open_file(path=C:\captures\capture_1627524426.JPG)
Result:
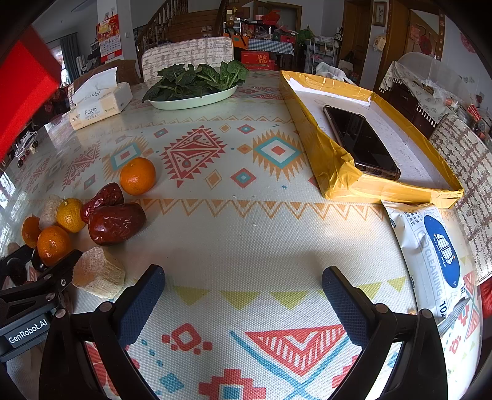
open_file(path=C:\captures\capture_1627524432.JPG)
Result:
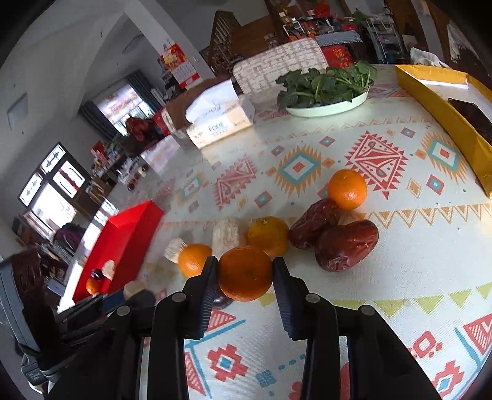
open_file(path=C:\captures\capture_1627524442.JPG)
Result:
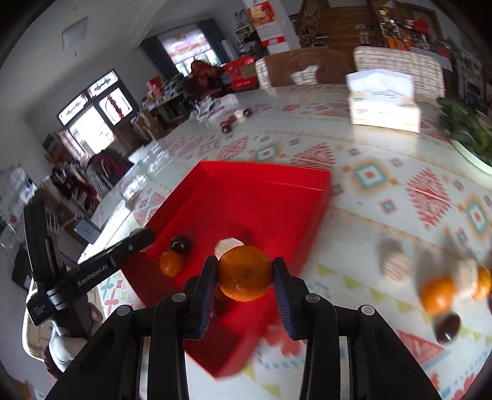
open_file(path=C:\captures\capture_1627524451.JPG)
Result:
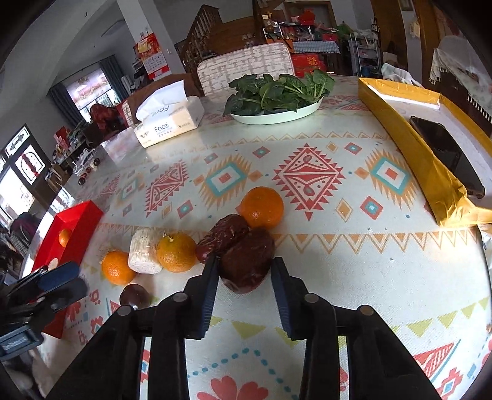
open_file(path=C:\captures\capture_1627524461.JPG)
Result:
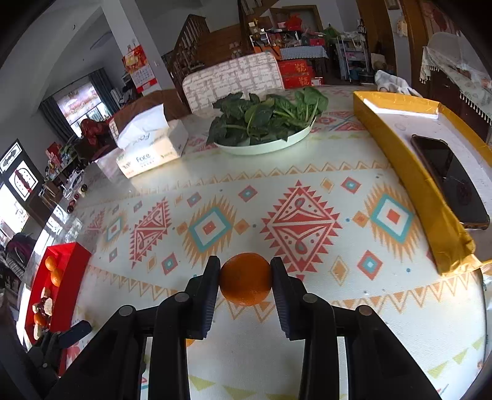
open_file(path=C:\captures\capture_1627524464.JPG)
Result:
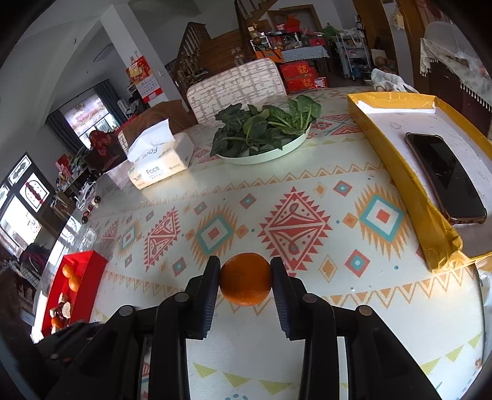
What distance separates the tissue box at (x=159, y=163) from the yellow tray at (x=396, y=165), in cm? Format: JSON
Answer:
{"value_cm": 38.0}
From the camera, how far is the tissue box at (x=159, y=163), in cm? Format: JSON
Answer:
{"value_cm": 33.9}
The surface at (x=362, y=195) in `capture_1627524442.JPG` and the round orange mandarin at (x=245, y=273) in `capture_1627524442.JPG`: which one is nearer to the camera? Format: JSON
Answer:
{"value": "round orange mandarin at (x=245, y=273) in `capture_1627524442.JPG`"}
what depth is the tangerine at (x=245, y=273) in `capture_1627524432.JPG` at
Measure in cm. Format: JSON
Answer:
{"value_cm": 10.6}
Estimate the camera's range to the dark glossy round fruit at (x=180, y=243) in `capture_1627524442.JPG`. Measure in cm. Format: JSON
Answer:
{"value_cm": 23.4}
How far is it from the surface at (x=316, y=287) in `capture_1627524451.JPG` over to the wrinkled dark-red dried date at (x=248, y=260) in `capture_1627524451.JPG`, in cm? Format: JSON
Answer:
{"value_cm": 5.1}
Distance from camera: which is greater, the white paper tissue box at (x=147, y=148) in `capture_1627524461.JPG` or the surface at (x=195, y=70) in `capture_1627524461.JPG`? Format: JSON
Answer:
{"value": "surface at (x=195, y=70) in `capture_1627524461.JPG`"}
